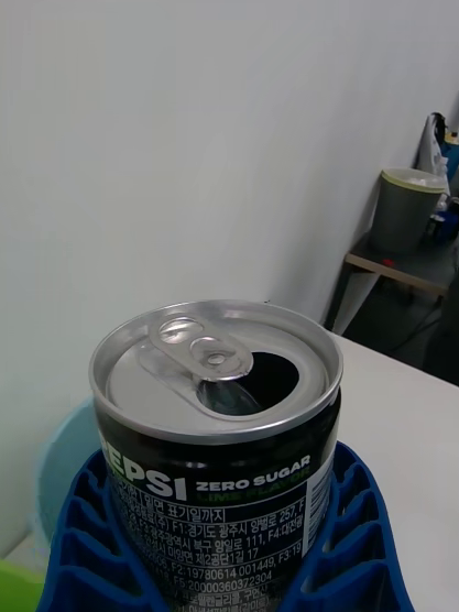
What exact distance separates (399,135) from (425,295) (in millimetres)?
1571

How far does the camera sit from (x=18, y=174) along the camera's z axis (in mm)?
278

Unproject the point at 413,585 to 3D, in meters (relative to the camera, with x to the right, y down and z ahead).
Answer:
(0.188, 0.286, 0.440)

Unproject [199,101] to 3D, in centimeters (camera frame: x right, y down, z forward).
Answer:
(-2.9, -19.6, 41.3)

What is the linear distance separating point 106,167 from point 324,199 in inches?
25.75

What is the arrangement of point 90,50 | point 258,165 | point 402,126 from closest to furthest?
point 90,50 → point 258,165 → point 402,126

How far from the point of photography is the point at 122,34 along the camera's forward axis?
305mm

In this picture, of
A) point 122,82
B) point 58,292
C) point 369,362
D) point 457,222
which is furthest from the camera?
point 457,222

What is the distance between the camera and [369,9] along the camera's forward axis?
70.7 centimetres

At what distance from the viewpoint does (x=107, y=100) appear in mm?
316

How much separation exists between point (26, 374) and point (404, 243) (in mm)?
1330

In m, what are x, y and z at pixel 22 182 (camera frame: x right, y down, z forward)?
(-0.136, -0.082, 0.282)

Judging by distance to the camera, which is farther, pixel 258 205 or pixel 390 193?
pixel 390 193

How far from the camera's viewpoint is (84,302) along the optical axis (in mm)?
383

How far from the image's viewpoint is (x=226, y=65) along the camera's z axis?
0.43 metres

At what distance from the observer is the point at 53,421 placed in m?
0.41

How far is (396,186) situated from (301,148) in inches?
30.22

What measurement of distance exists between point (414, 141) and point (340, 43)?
48.14 inches

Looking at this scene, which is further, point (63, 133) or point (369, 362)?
point (369, 362)

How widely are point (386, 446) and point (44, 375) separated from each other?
450mm

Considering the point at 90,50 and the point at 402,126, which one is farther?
the point at 402,126

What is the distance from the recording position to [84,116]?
0.30 m

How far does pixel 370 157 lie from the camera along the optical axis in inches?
45.12
